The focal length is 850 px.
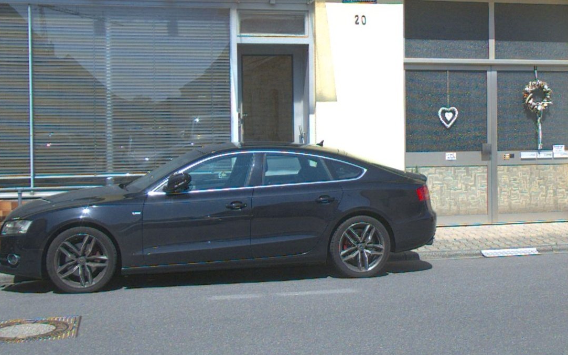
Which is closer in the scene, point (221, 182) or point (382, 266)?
point (382, 266)

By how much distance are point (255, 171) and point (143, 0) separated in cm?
362

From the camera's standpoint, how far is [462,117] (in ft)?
40.7

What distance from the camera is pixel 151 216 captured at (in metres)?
8.56

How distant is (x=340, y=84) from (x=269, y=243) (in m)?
3.73

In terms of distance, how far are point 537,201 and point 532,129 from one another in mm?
1055

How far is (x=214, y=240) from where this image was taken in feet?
28.2

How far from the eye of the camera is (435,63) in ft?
40.0

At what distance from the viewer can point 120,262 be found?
8800 mm

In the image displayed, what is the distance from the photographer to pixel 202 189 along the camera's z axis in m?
10.1

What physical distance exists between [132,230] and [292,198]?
1606 mm

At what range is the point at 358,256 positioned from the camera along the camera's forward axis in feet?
29.3

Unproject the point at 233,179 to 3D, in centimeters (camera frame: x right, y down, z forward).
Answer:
(-60, 2, 1019)

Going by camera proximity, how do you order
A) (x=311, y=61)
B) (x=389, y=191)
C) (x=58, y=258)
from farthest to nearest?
1. (x=311, y=61)
2. (x=389, y=191)
3. (x=58, y=258)

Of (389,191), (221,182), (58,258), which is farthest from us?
(221,182)

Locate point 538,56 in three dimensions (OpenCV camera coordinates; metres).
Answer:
(3.86, -1.74, 12.52)

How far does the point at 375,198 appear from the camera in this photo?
8.92m

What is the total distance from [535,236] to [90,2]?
668 cm

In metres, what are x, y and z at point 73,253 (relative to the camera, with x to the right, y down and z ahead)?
(-2.01, 0.69, 8.45)

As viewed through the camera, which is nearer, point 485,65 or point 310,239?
point 310,239

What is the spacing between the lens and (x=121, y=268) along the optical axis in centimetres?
883

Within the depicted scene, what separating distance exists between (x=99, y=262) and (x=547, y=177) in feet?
23.6

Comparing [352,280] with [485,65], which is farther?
[485,65]
